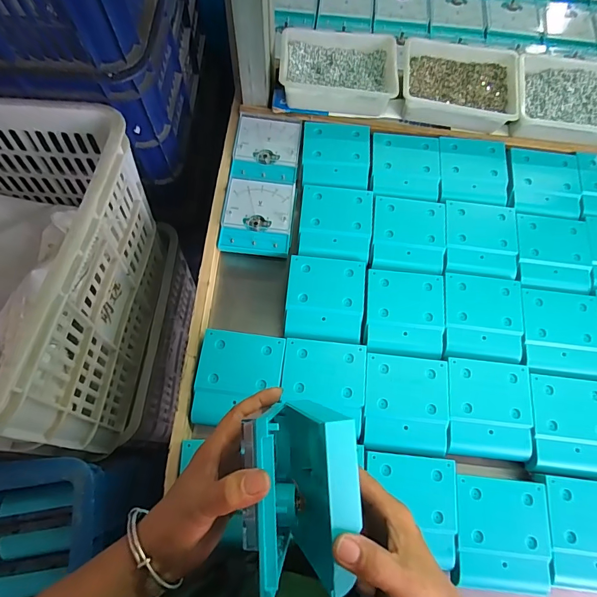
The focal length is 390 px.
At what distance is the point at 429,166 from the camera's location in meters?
0.583

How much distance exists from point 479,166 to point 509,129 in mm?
84

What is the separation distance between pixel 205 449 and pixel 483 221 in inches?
18.71

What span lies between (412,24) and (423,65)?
162 mm

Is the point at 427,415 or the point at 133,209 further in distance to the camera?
the point at 133,209

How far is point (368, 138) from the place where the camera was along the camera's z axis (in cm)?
59.6

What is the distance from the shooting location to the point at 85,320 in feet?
1.577

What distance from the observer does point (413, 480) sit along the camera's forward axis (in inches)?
17.37

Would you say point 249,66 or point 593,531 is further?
point 249,66

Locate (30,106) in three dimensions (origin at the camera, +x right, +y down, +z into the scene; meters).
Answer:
(-0.337, -0.241, 0.490)

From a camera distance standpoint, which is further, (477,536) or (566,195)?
(566,195)

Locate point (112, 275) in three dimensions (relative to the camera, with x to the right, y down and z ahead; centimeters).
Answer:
(-25.7, -3.1, 53.7)

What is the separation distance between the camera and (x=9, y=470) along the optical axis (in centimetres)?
43.6

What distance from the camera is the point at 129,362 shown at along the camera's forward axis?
0.645m

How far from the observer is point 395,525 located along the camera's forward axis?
28.8 cm

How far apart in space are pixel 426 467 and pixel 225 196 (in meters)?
0.438

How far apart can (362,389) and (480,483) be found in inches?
6.51

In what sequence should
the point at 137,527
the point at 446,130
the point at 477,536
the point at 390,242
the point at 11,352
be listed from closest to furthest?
the point at 137,527 < the point at 11,352 < the point at 477,536 < the point at 390,242 < the point at 446,130

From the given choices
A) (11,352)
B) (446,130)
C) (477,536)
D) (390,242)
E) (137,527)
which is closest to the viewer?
(137,527)

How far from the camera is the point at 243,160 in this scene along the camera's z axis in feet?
1.916

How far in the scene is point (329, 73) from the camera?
1.957ft

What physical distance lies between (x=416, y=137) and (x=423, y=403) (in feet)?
1.304

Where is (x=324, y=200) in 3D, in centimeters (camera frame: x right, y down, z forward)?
(3.7, -14.0, 55.8)
